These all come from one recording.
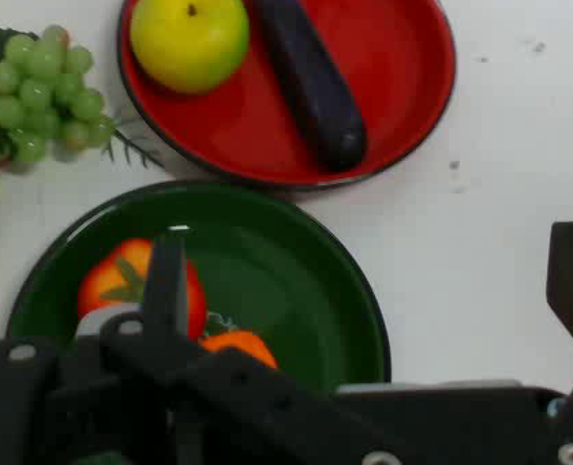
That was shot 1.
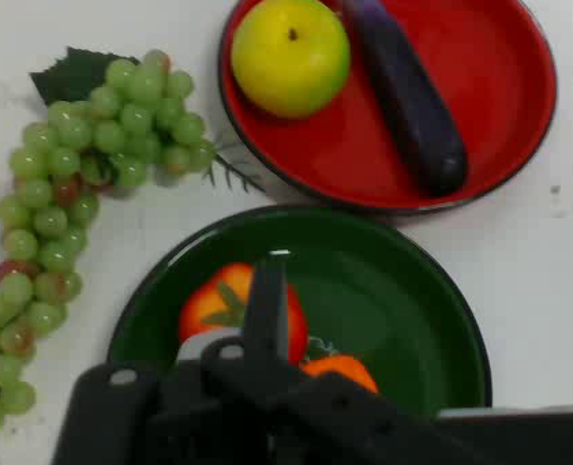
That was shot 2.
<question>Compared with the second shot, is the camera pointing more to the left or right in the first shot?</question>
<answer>right</answer>
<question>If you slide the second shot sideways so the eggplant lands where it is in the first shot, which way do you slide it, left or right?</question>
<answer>left</answer>
